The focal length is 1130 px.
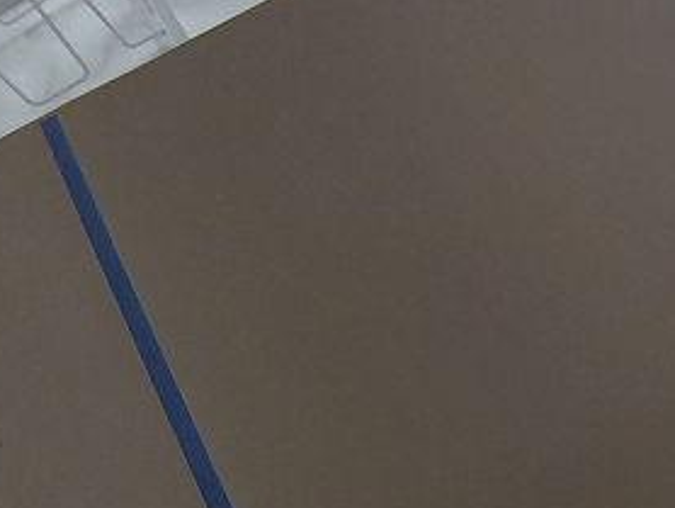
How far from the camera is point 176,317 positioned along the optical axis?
574 millimetres

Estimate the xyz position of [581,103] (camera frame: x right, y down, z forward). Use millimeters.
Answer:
(123, -76, 570)

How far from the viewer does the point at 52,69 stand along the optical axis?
79.4cm

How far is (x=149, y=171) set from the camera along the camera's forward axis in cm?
61.9

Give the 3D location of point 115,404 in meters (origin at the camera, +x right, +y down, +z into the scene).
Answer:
(-0.105, 0.073, 0.559)

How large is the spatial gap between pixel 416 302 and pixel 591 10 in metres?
0.185

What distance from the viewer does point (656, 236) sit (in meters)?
0.524

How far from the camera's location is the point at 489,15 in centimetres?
61.1

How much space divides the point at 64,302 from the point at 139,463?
10.0 centimetres

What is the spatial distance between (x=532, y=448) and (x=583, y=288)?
8.2 centimetres

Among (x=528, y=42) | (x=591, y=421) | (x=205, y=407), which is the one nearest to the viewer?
(x=591, y=421)

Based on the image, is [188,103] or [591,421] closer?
[591,421]

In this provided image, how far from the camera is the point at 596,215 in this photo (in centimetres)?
53.8

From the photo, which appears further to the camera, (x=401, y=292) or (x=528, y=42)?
(x=528, y=42)

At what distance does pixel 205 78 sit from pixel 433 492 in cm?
26.9

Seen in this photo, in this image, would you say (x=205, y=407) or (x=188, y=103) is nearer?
(x=205, y=407)

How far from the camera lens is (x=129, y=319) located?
58.0 centimetres

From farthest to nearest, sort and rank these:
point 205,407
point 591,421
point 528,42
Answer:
point 528,42 > point 205,407 > point 591,421

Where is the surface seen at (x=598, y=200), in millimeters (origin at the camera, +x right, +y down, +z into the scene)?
(126, -27, 542)

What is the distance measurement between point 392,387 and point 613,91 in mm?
189

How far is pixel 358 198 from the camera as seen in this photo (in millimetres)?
578

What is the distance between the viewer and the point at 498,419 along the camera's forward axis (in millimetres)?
503

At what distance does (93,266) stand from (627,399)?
280 millimetres
